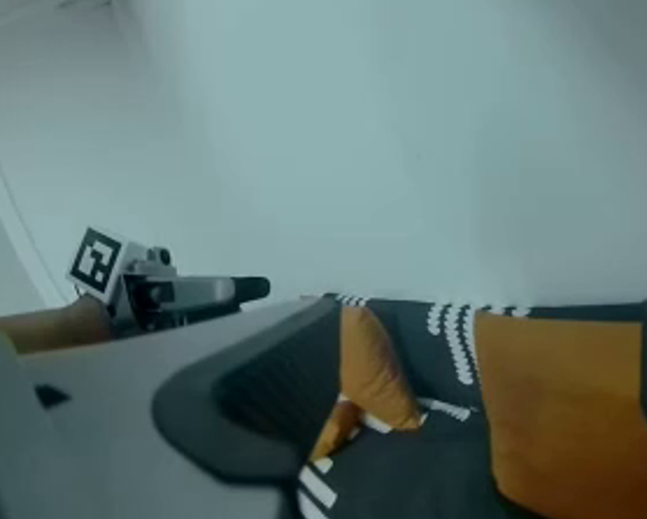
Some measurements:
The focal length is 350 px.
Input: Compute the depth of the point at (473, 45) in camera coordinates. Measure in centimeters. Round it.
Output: 37 cm
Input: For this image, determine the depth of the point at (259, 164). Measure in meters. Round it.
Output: 1.18 m
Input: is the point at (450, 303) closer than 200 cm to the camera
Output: yes
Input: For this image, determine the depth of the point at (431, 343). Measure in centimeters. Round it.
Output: 90 cm
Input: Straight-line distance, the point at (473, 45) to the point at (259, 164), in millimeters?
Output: 904 mm
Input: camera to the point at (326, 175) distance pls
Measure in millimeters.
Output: 875 mm
